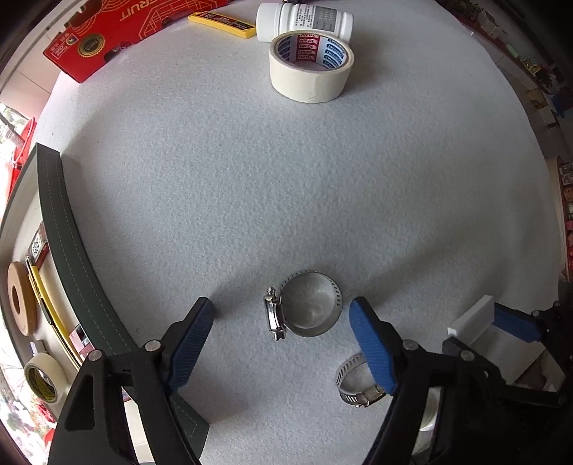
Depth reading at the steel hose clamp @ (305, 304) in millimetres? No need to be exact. It's about 117 mm away.
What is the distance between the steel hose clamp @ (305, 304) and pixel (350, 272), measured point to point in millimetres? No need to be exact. Just about 31 mm.
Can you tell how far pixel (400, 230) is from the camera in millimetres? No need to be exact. The depth is 119 mm.
